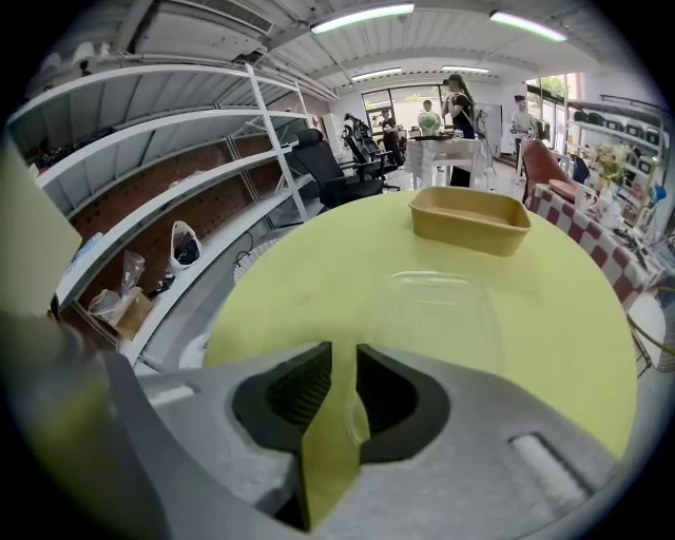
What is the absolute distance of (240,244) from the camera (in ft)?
5.507

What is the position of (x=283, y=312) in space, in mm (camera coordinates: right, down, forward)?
(-73, 57, 190)

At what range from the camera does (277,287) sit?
0.227 m

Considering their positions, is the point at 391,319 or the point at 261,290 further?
the point at 261,290

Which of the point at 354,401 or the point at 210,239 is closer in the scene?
the point at 354,401

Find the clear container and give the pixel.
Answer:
[442,307]

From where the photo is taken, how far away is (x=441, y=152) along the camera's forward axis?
1205 mm

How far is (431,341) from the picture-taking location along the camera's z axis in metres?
0.122

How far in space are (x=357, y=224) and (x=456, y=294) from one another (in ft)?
0.702

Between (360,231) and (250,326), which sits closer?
(250,326)

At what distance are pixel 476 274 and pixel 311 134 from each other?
1.783 m

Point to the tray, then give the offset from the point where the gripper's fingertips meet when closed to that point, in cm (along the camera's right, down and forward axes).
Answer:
(469, 218), offset (16.0, -11.1, 5.2)

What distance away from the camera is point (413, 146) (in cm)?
146.3

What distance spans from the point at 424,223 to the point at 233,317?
30.3 centimetres

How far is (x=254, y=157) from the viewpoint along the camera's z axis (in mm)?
1082

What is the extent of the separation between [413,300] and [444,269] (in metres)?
0.060

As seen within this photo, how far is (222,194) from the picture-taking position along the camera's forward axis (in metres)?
1.435

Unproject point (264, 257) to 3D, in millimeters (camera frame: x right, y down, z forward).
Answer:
(-153, -18, 300)

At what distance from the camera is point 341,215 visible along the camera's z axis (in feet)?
1.155
